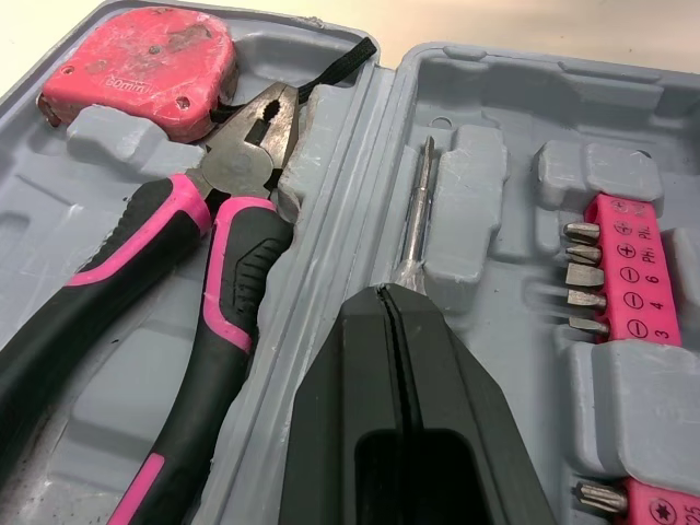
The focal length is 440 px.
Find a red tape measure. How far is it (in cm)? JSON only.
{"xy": [142, 65], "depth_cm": 15.6}
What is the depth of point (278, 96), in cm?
15.1
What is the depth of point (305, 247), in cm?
11.7
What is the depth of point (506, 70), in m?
0.157
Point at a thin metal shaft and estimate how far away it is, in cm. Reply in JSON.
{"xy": [416, 219], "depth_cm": 12.3}
